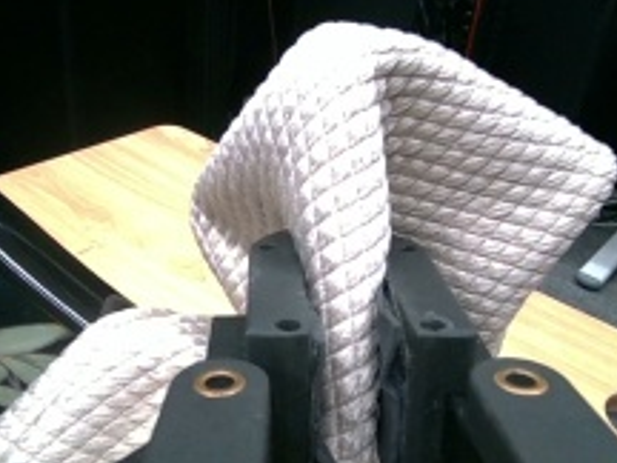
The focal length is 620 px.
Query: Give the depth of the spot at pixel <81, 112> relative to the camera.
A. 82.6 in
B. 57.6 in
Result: B
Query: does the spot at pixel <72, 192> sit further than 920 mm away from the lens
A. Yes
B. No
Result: B
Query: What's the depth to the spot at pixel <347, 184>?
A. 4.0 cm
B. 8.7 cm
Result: B
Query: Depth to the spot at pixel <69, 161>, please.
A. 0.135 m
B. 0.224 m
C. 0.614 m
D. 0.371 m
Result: C
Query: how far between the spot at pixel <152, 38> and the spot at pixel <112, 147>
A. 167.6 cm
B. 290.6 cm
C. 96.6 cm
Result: C
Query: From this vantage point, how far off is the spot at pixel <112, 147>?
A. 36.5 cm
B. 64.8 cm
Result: B
